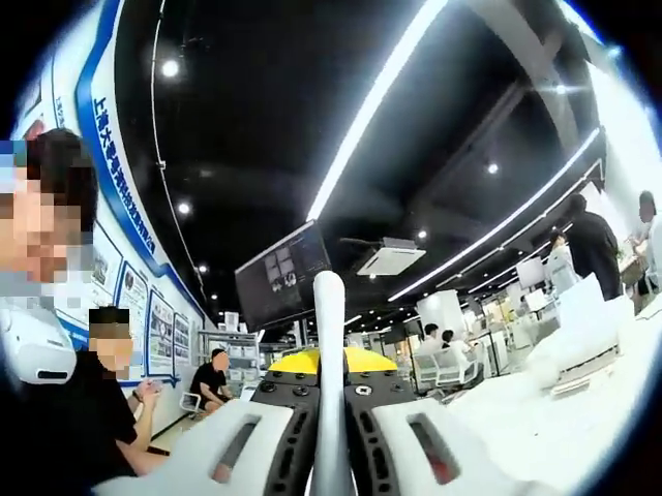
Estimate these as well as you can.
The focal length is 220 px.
[request] Range to pixel (251,359)? (Unit: centimetres)
[reply] Looking through the camera, pixel (251,359) is about 412 cm away.
[request] closer to camera: pixel (441,371) or pixel (279,252)?
[reply] Comparing pixel (441,371) with pixel (279,252), the nearer to the camera is pixel (279,252).
[request] which is deeper pixel (398,260) or pixel (448,142)
[reply] Of pixel (398,260) and pixel (448,142), the one with the larger depth is pixel (398,260).
